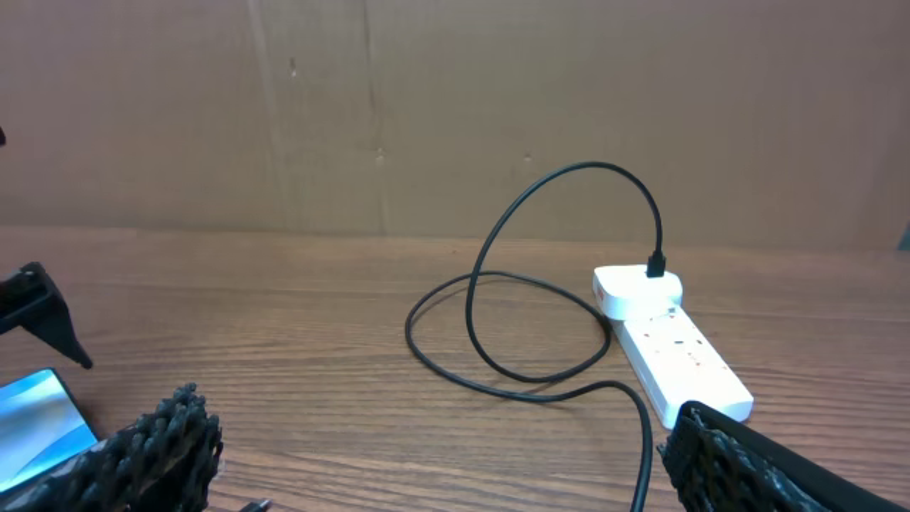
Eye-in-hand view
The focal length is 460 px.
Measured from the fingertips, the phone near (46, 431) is 361 millimetres away.
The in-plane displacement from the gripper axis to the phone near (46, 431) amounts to 277 millimetres to the left and 169 millimetres down.
